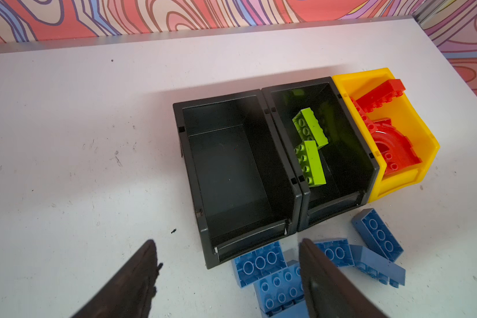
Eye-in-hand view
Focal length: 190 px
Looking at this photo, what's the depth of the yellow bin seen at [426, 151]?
Looks like 0.297m.
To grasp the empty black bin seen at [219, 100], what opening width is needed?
Maybe 0.118m.
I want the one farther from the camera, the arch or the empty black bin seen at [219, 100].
The arch sits farther back.
